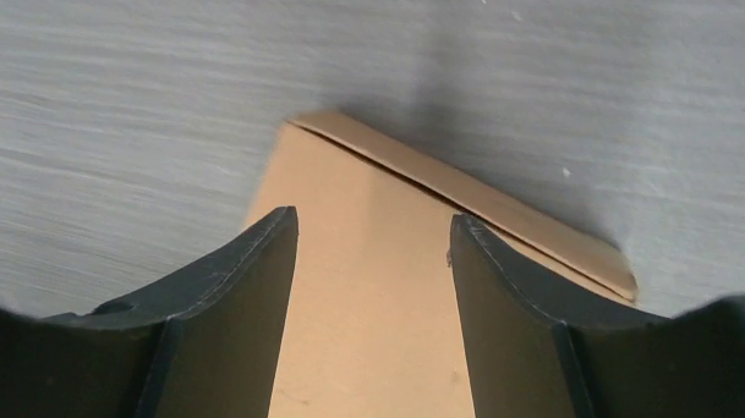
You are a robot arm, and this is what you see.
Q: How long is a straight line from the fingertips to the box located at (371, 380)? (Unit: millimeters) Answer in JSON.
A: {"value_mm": 137}
